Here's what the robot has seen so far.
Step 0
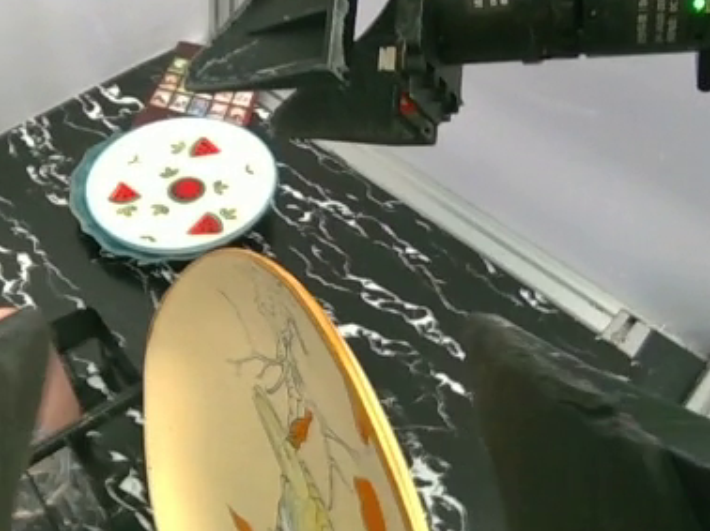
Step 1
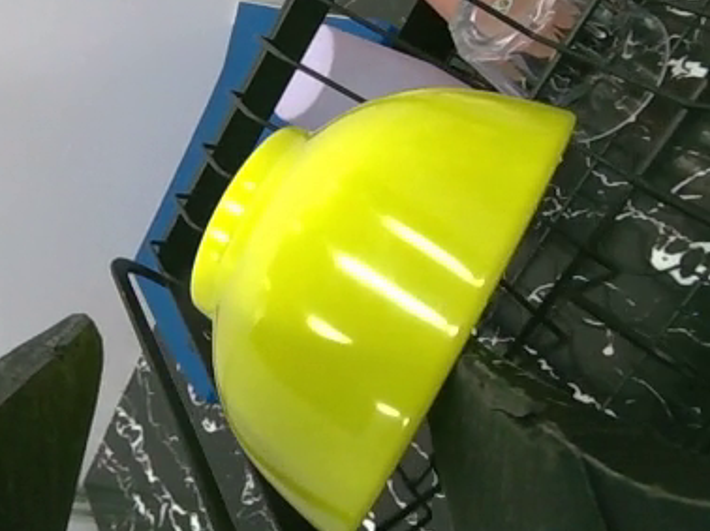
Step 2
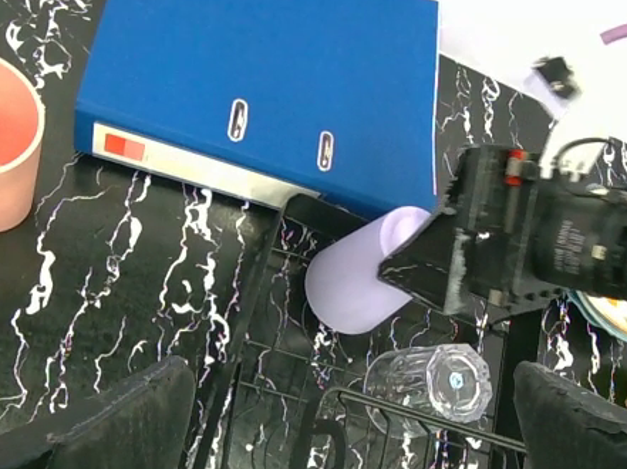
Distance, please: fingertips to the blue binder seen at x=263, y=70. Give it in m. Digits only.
0.412
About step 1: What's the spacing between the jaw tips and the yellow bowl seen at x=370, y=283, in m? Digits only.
0.036
